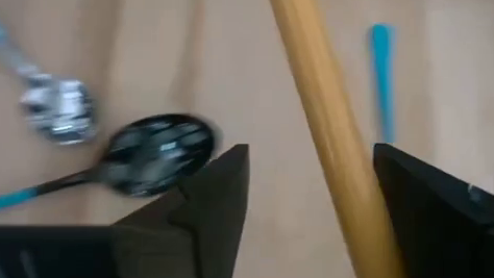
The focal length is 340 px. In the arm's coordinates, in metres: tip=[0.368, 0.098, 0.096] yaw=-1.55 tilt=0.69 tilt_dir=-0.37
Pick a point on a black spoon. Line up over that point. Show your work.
Black spoon: pixel (158, 150)
Where the gripper would land: (311, 154)
Offset right in the picture ≈ -0.050 m
Offset up in the picture ≈ 0.008 m
Picture right, in the arm's axes = (cos(yaw), sin(yaw)) = (cos(-1.55), sin(-1.55)) = (0.021, -1.000)
Picture up, in the arm's axes = (-sin(yaw), cos(yaw)) = (1.000, 0.021)
Move = offset right · picture right + offset up · picture up = -0.050 · (0.021, -1.000) + 0.008 · (1.000, 0.021) = (0.007, 0.050) m
New position = tip + move = (0.368, 0.098) + (0.007, 0.050) = (0.375, 0.148) m
Length of the move = √(0.007² + 0.050²) = 0.050 m
Lined up before moving (within 0.02 m)? 0.050 ≥ 0.02, so no
